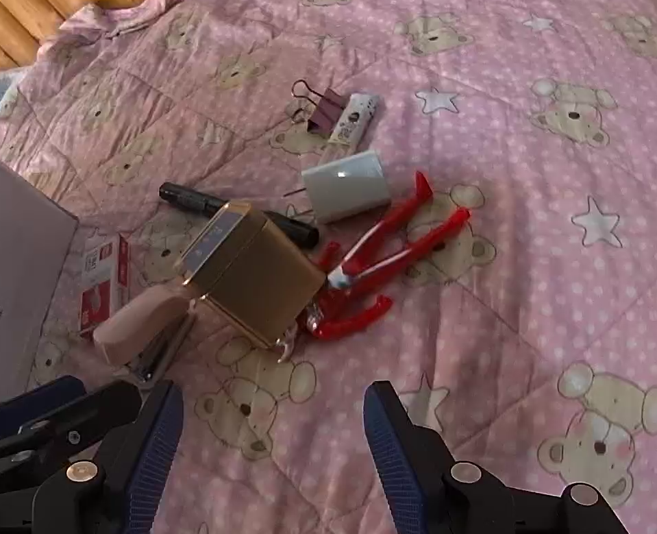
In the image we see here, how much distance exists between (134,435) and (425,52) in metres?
0.305

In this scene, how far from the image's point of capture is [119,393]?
0.486 ft

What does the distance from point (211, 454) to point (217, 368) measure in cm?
4.7

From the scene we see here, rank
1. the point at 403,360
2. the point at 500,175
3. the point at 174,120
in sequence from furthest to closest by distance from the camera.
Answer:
the point at 174,120 → the point at 500,175 → the point at 403,360

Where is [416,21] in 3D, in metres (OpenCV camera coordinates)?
(0.079, -0.202, 0.304)

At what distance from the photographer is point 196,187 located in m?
0.292

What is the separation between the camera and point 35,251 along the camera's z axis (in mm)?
280

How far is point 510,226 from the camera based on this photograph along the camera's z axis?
0.662ft

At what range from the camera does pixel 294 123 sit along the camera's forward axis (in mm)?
290

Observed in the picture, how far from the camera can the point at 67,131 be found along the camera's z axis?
1.330 ft

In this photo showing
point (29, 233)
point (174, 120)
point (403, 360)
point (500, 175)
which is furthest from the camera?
point (174, 120)

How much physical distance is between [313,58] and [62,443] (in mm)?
321

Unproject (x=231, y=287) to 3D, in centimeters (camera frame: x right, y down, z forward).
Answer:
(-4.2, 0.9, 17.9)

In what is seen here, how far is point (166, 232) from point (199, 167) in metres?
0.058

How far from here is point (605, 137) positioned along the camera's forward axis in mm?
205

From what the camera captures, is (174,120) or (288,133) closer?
(288,133)

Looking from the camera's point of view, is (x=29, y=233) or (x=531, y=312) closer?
(x=531, y=312)

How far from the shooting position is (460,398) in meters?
0.172

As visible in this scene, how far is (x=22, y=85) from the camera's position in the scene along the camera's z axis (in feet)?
1.560

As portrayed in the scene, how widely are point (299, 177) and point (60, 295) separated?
0.703 ft

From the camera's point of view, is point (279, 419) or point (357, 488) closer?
point (357, 488)

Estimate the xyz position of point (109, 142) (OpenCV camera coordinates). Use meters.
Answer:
(-0.216, -0.129, 0.371)

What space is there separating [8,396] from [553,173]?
396mm
